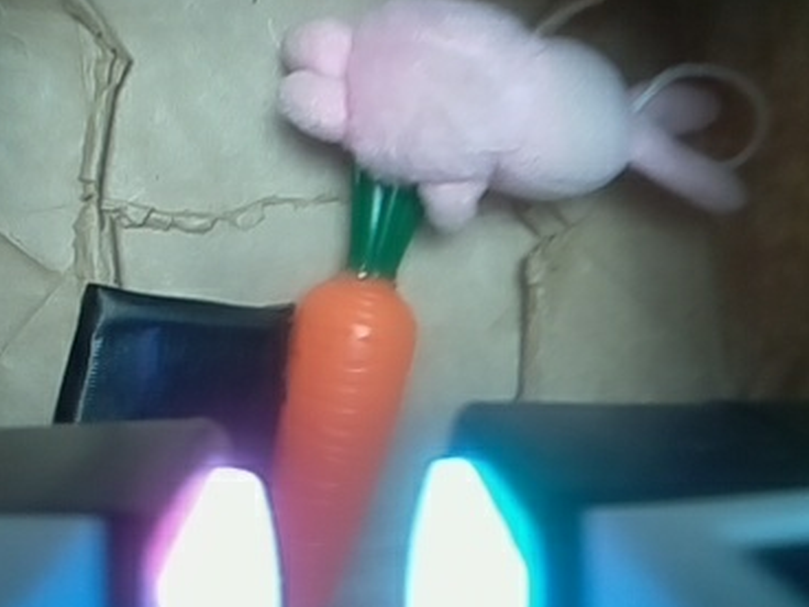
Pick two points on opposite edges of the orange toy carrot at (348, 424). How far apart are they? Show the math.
True span: about 2.5 cm
Edge pixels: (283, 415), (391, 430)
Apparent span = sqrt((391 - 283)^2 + (430 - 415)^2) = 109 px
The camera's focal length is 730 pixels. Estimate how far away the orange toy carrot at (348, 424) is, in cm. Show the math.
Depth = focal length * true span / apparent span = 730 * 2.5 / 109 = 16.7 cm
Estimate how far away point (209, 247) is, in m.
0.178
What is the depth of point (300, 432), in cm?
16.4
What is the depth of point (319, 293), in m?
0.170
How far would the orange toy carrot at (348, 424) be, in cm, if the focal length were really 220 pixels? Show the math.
Depth = focal length * true span / apparent span = 220 * 2.5 / 109 = 5.0 cm
